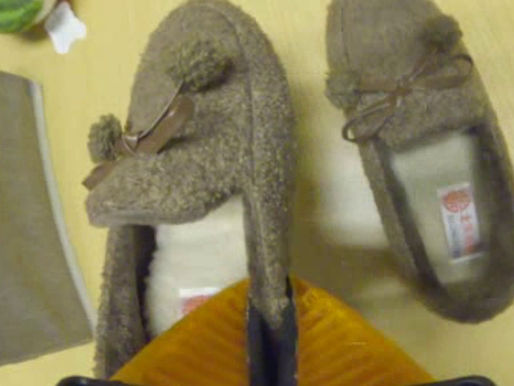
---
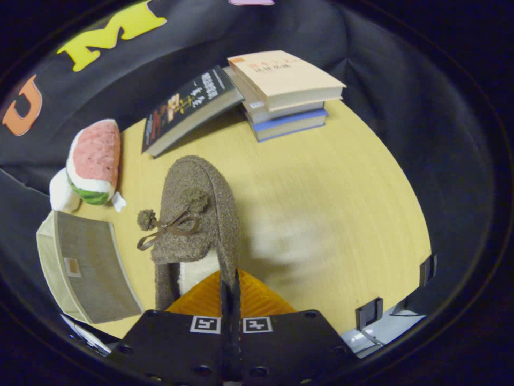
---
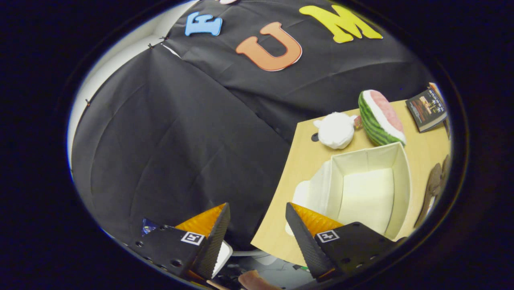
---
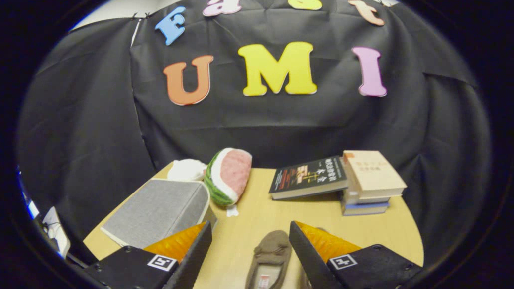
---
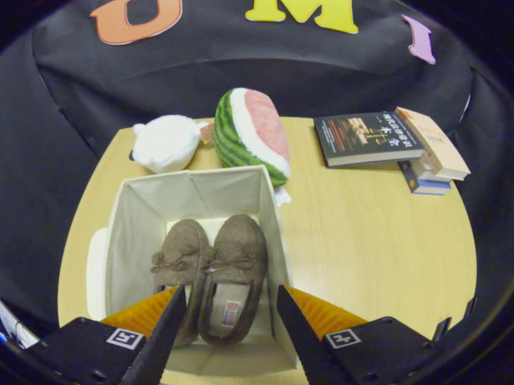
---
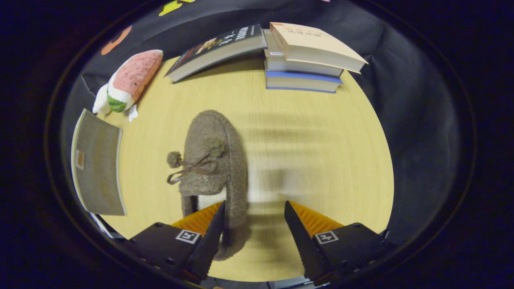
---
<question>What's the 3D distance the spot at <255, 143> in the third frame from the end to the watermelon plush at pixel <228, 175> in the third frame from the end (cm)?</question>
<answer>35.7</answer>
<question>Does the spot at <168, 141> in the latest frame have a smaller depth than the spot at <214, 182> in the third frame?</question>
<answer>Yep.</answer>
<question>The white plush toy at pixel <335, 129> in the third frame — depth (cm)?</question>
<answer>43.2</answer>
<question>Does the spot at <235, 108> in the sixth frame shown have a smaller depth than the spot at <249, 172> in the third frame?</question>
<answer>Yep.</answer>
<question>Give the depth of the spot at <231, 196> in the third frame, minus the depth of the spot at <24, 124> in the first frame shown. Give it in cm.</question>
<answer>57.5</answer>
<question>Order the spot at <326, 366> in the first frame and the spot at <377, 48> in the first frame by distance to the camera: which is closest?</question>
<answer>spot at <326, 366> in the first frame</answer>
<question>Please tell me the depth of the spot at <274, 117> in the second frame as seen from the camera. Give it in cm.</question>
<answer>30.8</answer>
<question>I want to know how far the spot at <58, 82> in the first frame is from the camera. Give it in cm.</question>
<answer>35.2</answer>
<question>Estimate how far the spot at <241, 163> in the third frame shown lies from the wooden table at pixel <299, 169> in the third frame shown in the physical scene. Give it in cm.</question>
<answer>47.9</answer>
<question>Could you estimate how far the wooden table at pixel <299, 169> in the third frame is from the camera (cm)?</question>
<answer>58.1</answer>
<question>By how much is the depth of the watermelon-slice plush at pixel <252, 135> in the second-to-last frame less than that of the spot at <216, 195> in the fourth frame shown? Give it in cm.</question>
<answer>10.6</answer>
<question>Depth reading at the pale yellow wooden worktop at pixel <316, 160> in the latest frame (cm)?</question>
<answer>19.3</answer>
